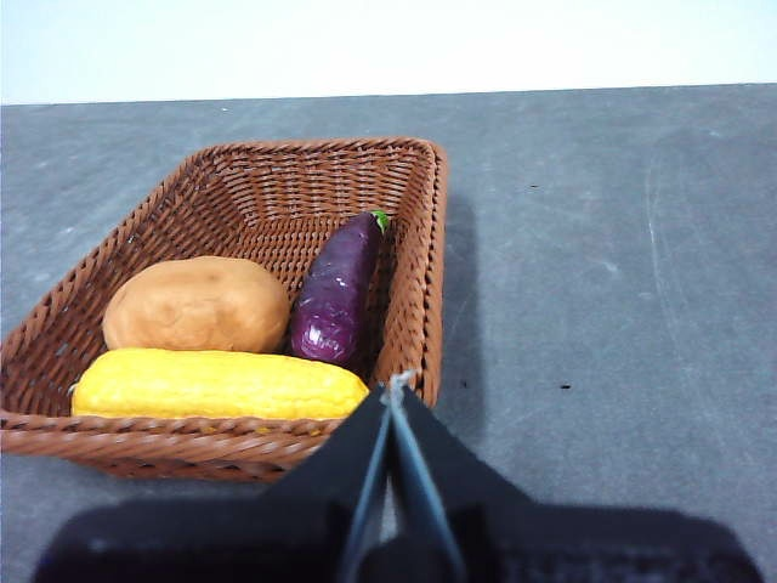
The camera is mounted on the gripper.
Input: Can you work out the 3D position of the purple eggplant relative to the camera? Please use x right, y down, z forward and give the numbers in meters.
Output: (-0.034, 0.013, 0.263)
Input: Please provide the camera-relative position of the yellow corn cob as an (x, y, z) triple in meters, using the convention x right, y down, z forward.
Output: (-0.113, 0.039, 0.232)
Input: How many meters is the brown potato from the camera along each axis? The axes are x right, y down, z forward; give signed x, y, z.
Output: (-0.091, 0.006, 0.252)
